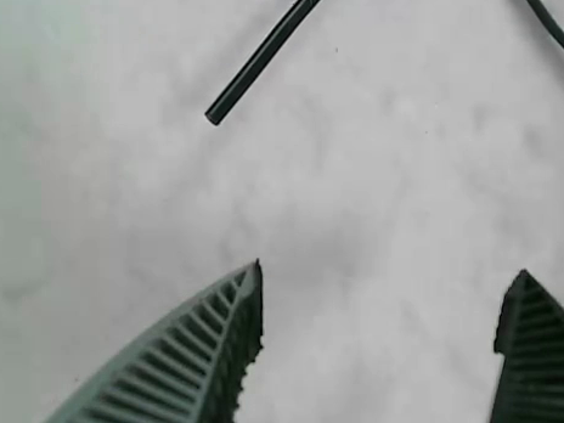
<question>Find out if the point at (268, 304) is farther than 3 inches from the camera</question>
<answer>yes</answer>
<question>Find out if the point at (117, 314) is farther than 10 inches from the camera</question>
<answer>no</answer>
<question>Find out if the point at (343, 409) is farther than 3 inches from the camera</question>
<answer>yes</answer>
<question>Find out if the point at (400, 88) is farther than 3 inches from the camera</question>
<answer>yes</answer>
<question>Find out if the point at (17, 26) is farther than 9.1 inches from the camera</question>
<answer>no</answer>
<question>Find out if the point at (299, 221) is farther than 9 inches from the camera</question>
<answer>no</answer>
